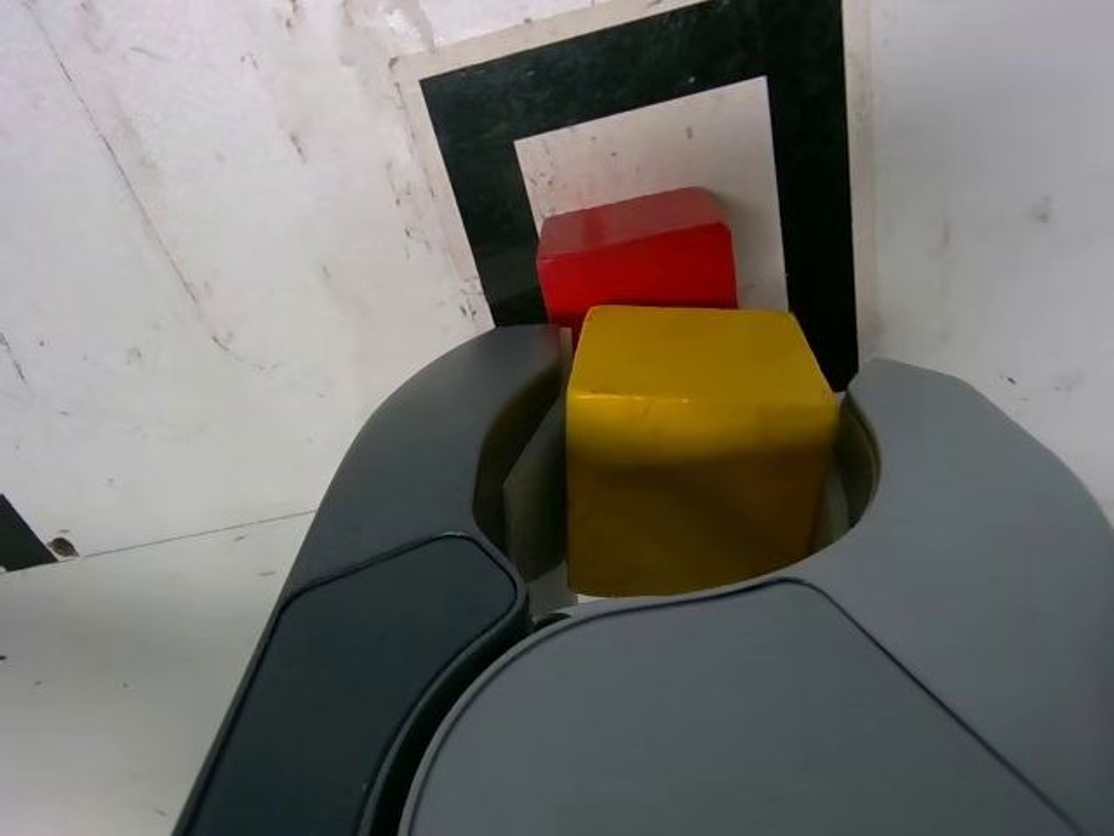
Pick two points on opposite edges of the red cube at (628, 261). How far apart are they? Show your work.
True span ≈ 4.1 cm
Edges: (538, 276), (732, 244)
Apparent span = √((732 - 538)² + (276 - 244)²) = 197 px
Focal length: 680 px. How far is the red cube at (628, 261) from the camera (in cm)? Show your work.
Depth = focal length · true span / apparent span = 680 · 4.1 / 197 = 14.2 cm
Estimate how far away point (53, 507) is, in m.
0.219
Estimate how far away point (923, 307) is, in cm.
18.4
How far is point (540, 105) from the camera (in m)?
0.161
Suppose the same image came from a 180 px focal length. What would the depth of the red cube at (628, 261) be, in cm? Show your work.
Depth = focal length · true span / apparent span = 180 · 4.1 / 197 = 3.7 cm
